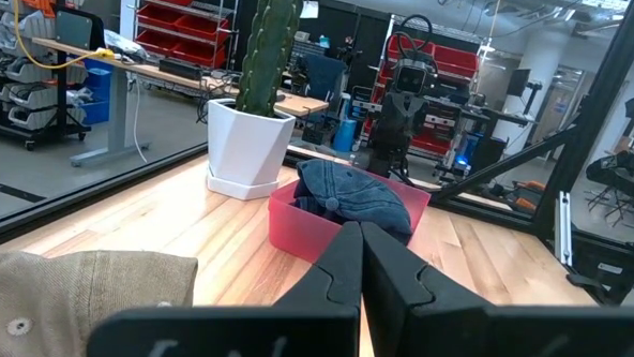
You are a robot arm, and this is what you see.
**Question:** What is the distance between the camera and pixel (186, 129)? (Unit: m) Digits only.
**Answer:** 3.79

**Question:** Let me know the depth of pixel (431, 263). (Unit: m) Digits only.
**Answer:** 0.52

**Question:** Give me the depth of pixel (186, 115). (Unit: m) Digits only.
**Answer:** 4.33

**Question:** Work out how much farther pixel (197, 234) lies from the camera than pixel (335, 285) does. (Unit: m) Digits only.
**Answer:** 0.39

